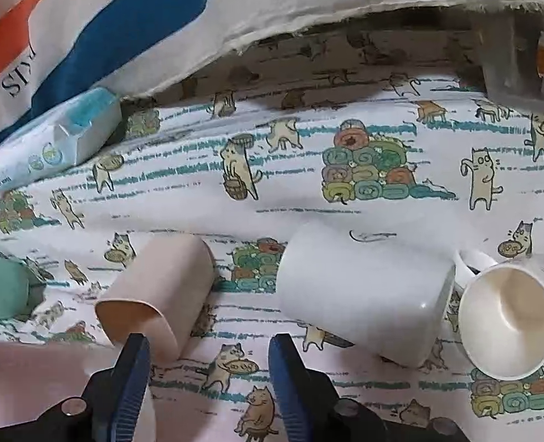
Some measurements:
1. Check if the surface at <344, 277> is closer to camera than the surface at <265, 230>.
yes
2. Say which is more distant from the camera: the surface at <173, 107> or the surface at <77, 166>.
the surface at <173, 107>
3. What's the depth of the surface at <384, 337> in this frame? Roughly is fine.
approximately 20cm
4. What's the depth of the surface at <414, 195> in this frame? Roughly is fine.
approximately 26cm
